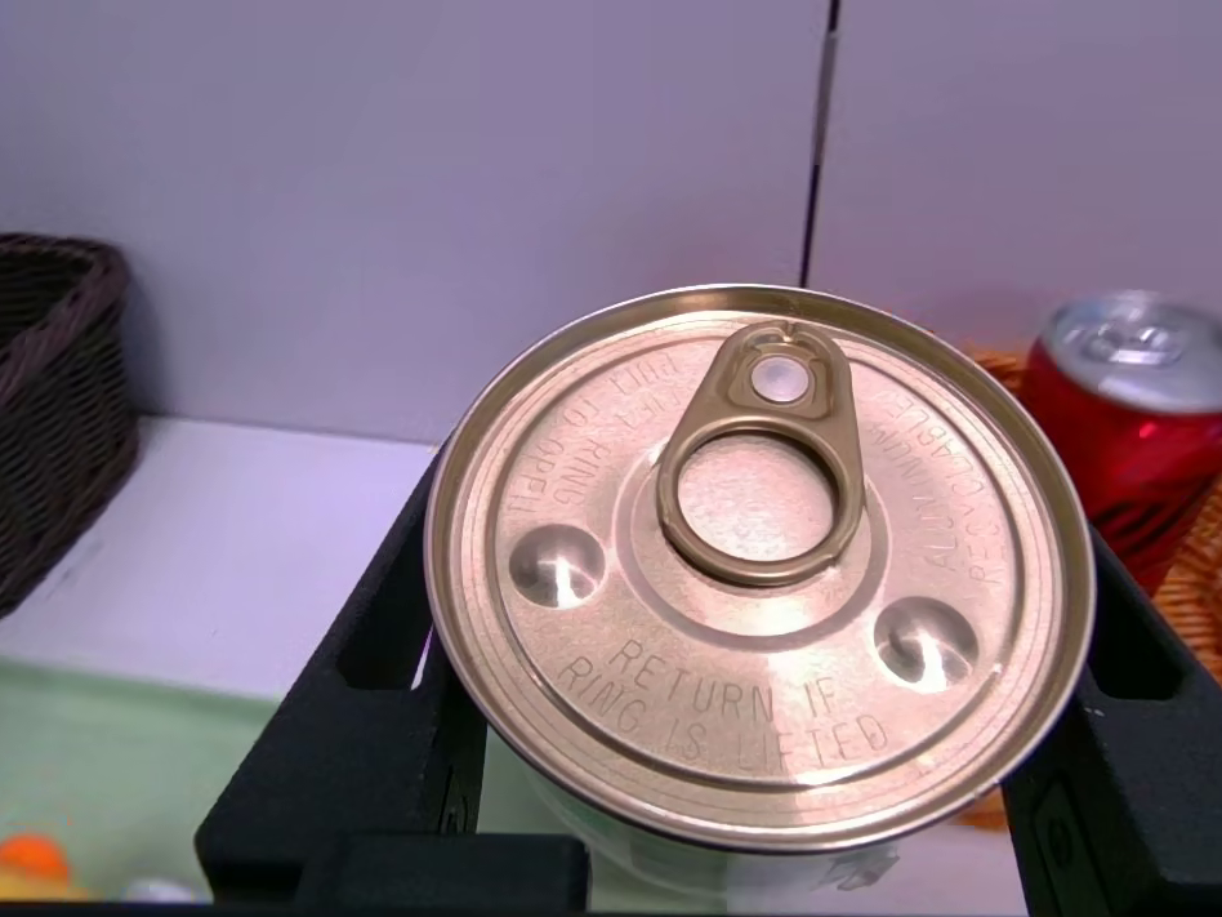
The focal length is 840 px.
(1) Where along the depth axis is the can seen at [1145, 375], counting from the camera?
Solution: 21.0 cm.
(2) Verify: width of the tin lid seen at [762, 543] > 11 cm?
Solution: No.
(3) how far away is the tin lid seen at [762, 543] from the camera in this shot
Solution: 8.6 cm.
